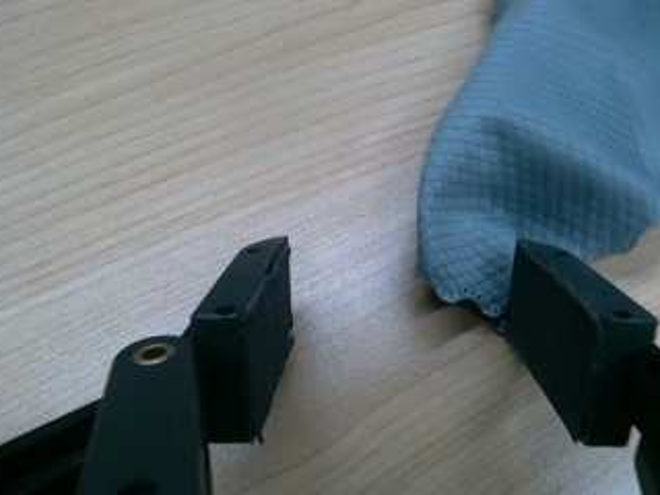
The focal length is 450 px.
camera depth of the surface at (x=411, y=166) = 133 millimetres
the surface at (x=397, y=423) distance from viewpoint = 96 millimetres
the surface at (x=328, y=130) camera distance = 142 millimetres
